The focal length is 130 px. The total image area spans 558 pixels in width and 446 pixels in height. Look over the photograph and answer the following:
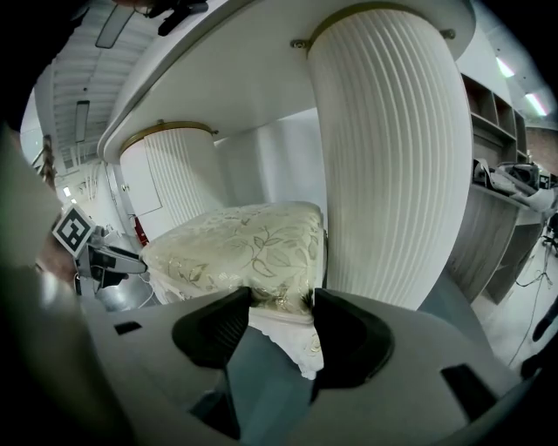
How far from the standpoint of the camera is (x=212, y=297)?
0.244 feet

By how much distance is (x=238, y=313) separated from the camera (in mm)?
80

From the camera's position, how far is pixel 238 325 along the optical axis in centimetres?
7.7

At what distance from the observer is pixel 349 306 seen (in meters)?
0.064

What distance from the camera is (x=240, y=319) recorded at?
0.263 ft

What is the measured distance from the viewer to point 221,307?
6.5cm

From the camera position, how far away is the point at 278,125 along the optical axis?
536mm

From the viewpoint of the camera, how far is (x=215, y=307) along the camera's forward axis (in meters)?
0.063

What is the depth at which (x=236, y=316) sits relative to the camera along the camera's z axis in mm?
77
